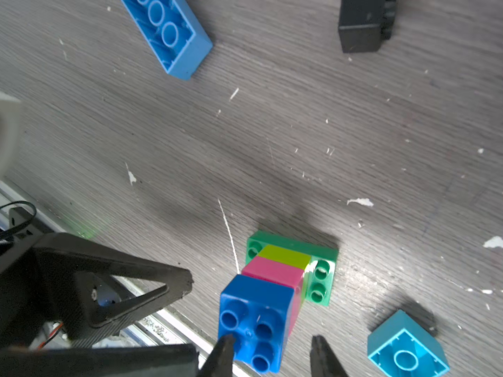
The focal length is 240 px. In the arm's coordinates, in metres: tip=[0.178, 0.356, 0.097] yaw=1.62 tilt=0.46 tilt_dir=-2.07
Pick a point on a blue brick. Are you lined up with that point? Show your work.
Blue brick: pixel (256, 315)
Spot straight below the gripper: (293, 318)
Offset right in the picture ≈ -0.016 m
Offset up in the picture ≈ 0.002 m
Picture right, in the arm's axes = (cos(yaw), sin(yaw)) = (cos(1.62), sin(1.62)) = (-0.049, 0.999)
Picture up, in the arm's axes = (-sin(yaw), cos(yaw)) = (-0.999, -0.049)
Move = offset right × picture right + offset up × picture up = -0.016 × (-0.049, 0.999) + 0.002 × (-0.999, -0.049) = (-0.001, -0.016) m
Target = tip + move = (0.178, 0.356) + (-0.001, -0.016) = (0.177, 0.340) m
Distance to move = √((-0.001)² + (-0.016)²) = 0.016 m
Lined up (within 0.02 m)? 0.016 < 0.02, so yes
